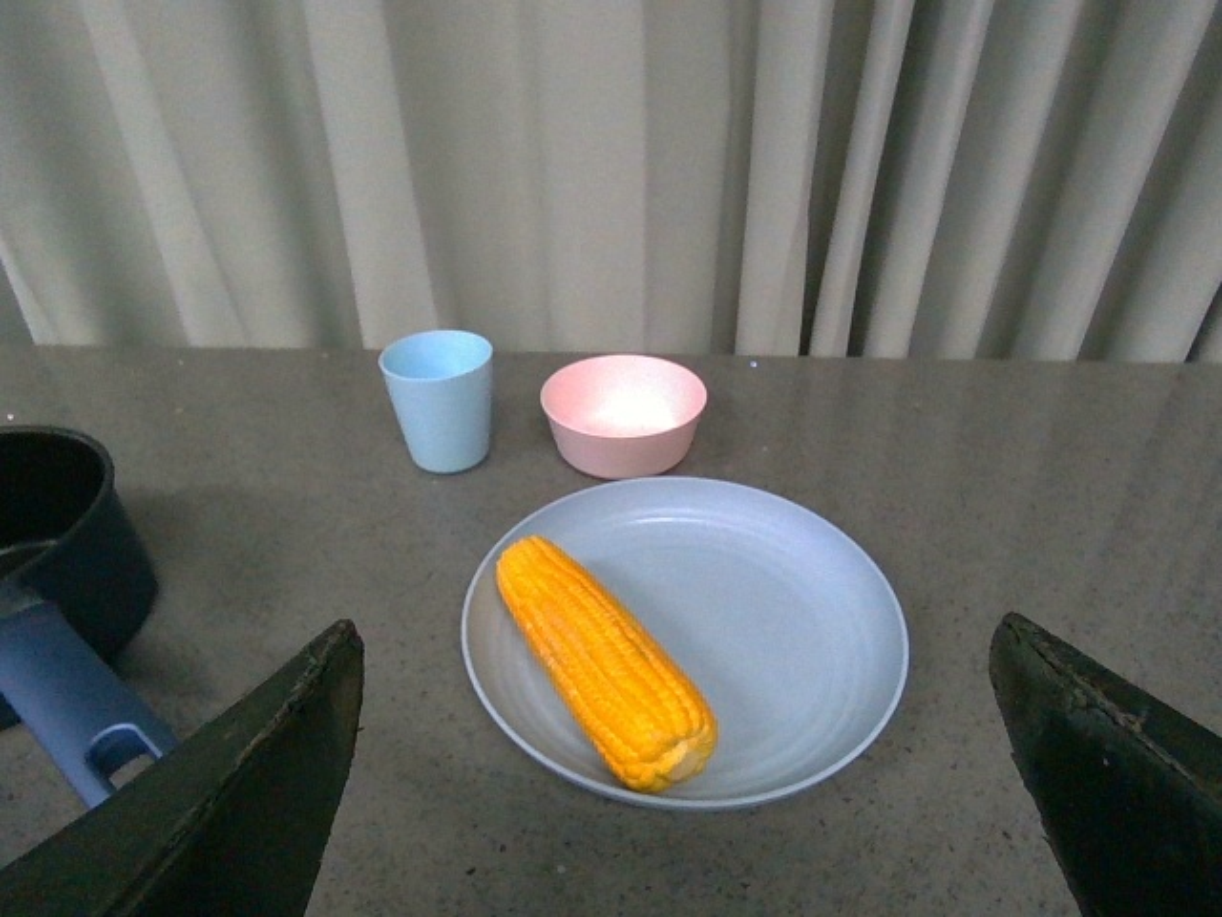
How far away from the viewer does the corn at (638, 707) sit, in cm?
The distance from the camera to the corn at (638, 707) is 31.8 centimeters.
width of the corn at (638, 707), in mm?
The real width of the corn at (638, 707) is roughly 48 millimeters.
